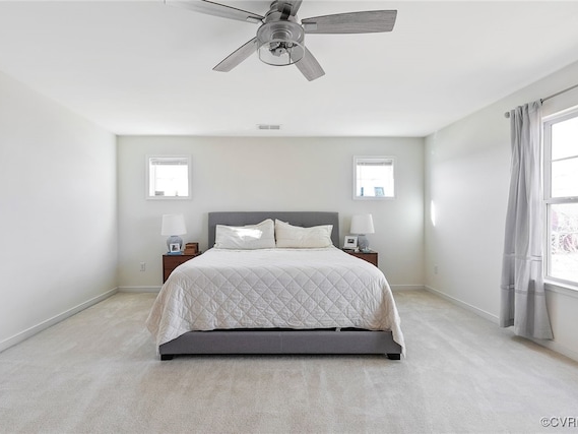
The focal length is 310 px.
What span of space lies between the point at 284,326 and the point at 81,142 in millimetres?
3426

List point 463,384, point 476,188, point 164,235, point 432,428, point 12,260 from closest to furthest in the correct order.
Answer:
1. point 432,428
2. point 463,384
3. point 12,260
4. point 476,188
5. point 164,235

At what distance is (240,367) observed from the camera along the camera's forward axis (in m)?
2.41

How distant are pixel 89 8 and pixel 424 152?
466cm

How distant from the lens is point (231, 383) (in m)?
2.17

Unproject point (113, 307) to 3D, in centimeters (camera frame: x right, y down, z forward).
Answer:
(-228, 117, 394)

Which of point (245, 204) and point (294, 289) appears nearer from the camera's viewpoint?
point (294, 289)

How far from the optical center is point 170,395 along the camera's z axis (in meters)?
2.02

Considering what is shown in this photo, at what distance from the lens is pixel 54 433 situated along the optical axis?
1.66 m

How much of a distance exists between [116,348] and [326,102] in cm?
321

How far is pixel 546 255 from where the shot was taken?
9.65 ft

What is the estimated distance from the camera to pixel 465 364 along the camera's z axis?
8.19 ft

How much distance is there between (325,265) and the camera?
274cm

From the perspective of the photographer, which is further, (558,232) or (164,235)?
(164,235)

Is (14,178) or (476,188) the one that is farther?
(476,188)

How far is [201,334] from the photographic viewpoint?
8.30ft

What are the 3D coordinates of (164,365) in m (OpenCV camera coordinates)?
(-1.00, 1.18, 2.43)

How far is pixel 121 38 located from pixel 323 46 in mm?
1433

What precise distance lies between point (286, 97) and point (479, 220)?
2.68 m

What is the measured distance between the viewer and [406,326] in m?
3.32

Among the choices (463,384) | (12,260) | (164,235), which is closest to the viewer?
(463,384)

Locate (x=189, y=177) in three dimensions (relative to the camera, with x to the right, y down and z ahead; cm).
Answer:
(-157, -62, 480)

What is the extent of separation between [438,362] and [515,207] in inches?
65.8
